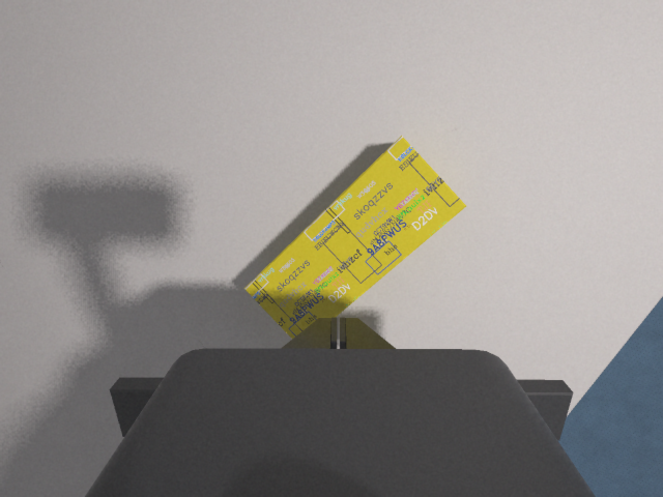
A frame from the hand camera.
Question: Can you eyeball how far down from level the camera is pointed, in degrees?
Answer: 74

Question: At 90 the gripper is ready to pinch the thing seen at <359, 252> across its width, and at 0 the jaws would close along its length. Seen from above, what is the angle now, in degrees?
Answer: 44

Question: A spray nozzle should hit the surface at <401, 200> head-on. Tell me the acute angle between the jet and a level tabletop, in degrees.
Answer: 90

